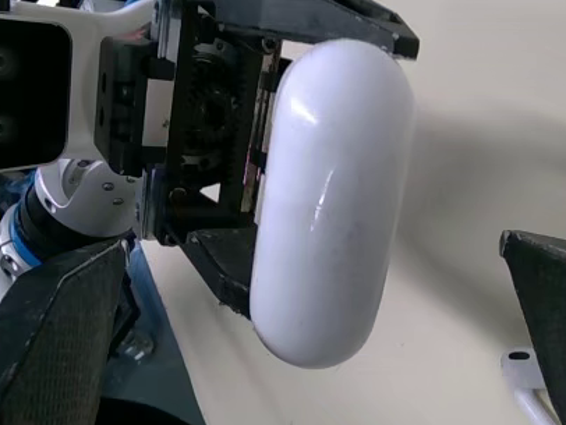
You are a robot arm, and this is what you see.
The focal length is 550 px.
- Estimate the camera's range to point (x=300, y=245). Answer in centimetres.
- Around 8.1cm.
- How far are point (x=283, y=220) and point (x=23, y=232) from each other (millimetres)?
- It's about 258mm.
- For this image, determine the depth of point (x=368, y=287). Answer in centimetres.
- The depth is 8.6cm.
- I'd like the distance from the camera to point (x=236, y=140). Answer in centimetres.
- 16.8cm from the camera.
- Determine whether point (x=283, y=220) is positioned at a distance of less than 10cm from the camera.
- Yes
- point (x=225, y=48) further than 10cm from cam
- Yes
